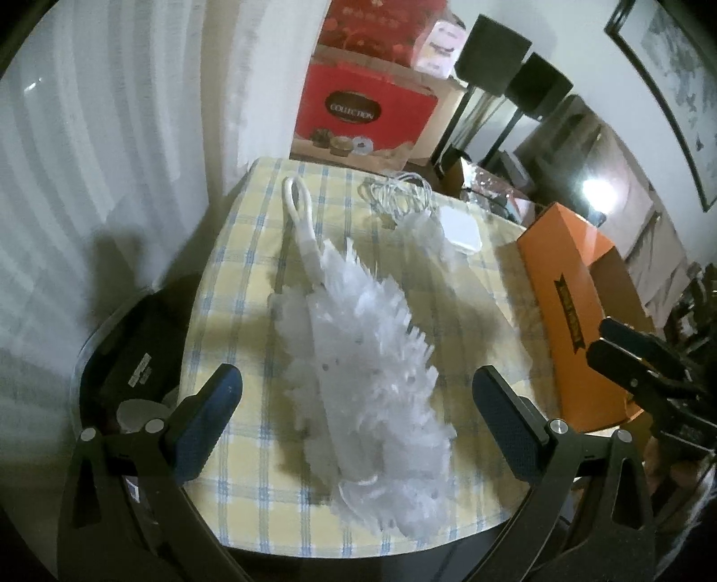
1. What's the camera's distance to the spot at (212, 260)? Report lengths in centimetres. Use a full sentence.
The range from the camera to the spot at (212, 260) is 22.4 cm.
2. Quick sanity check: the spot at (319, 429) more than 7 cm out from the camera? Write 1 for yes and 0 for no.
1
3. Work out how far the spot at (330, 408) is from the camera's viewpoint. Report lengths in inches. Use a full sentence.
The spot at (330, 408) lies at roughly 5.2 in from the camera.
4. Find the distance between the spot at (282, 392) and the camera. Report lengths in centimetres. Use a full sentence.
From the viewpoint of this photo, the spot at (282, 392) is 18.7 cm away.
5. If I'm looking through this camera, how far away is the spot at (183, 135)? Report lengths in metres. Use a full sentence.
From the lens, the spot at (183, 135) is about 0.221 m away.
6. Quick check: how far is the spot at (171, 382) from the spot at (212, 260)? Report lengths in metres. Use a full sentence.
The distance of the spot at (171, 382) from the spot at (212, 260) is about 0.256 m.
